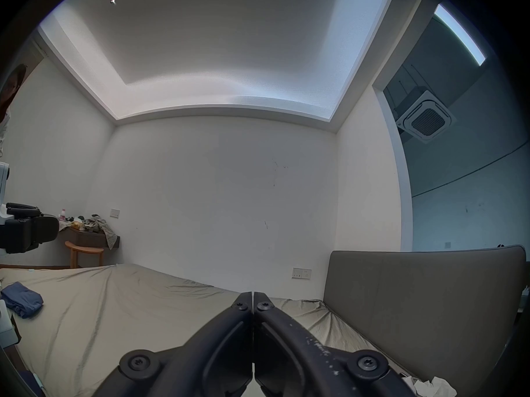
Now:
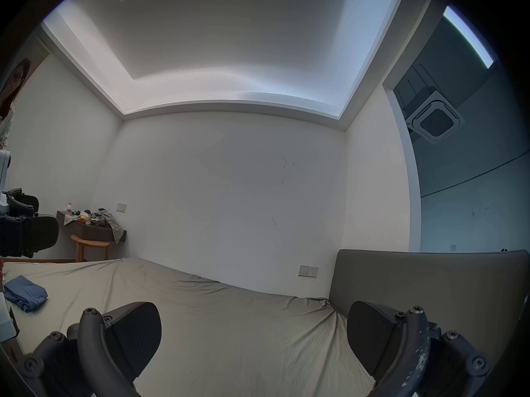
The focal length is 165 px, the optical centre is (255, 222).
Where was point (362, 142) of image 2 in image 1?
[353, 144]
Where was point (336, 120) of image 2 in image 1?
[327, 122]
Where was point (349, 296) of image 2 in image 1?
[342, 298]
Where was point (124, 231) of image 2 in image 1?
[117, 237]
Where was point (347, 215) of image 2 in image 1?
[339, 217]
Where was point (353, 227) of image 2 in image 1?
[345, 229]
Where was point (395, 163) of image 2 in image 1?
[385, 164]
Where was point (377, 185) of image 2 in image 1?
[368, 186]
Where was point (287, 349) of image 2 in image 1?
hidden
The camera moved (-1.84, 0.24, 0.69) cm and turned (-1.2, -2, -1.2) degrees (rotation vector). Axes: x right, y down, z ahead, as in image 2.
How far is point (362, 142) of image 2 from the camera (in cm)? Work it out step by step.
Same point in image 1: (353, 144)
Lens distortion: too large to triangulate
Depth ≈ 121.2 cm
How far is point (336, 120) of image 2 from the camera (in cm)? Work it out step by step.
Same point in image 1: (327, 122)
Lens distortion: too large to triangulate
Depth ≈ 148.0 cm
